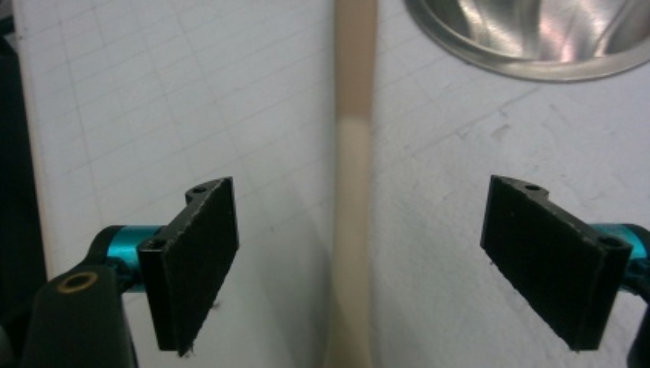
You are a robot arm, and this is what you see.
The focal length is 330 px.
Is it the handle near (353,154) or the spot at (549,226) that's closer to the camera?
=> spot at (549,226)
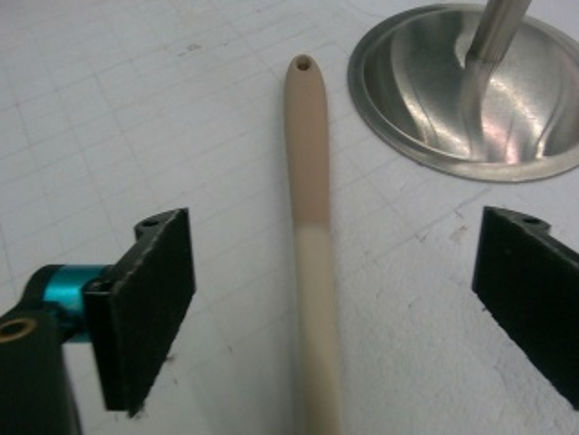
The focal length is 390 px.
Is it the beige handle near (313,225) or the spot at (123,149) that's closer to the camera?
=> beige handle near (313,225)
